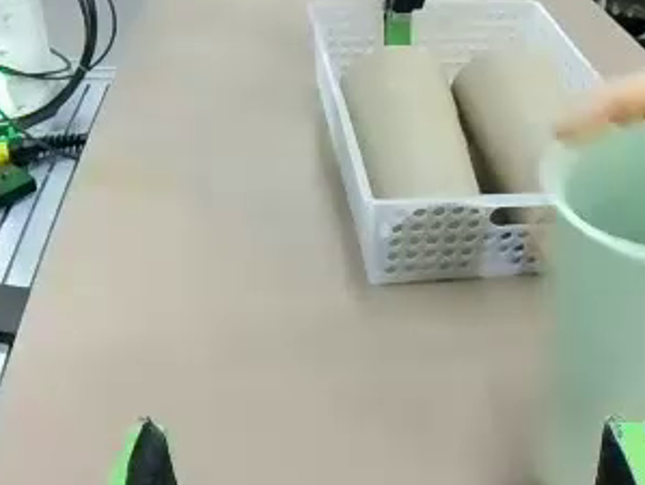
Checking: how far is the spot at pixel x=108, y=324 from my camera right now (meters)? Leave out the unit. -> 0.453
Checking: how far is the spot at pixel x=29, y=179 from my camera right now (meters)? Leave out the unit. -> 0.810
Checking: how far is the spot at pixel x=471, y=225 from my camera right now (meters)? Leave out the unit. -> 0.456
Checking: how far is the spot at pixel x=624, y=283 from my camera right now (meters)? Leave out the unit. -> 0.243
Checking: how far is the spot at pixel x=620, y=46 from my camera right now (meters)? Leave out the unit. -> 0.856
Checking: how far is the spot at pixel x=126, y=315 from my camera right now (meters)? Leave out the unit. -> 0.460
